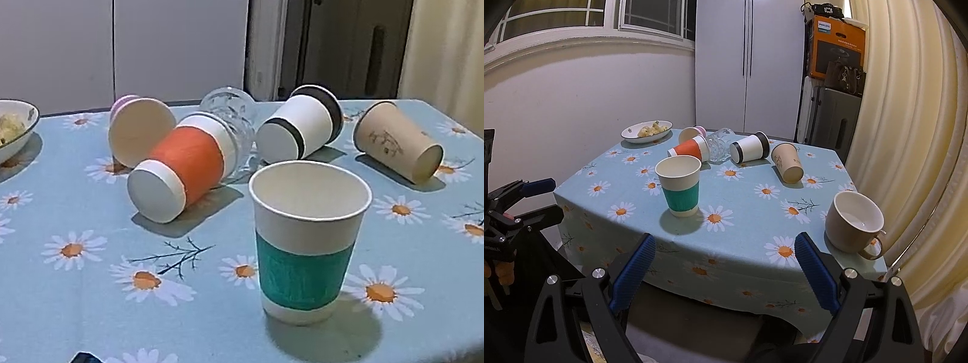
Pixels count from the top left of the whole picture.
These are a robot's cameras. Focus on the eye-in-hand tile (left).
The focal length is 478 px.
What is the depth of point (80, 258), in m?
0.348
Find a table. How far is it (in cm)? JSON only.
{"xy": [7, 297], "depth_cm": 29.8}
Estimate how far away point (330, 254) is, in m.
0.282
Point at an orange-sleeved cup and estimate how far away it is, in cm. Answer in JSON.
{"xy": [184, 169], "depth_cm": 38.6}
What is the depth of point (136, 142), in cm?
46.6
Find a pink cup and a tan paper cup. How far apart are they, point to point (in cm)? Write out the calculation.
Pink cup: at (139, 127), depth ≈ 46.0 cm
Tan paper cup: at (397, 141), depth ≈ 50.0 cm
Difference in the image plane ≈ 26.8 cm
Depth difference = 50.0 - 46.0 = 4.0 cm
Straight-line distance = sqrt(difference in the image plane^2 + depth difference^2) = sqrt(26.8^2 + 4.0^2) = 27.1 cm
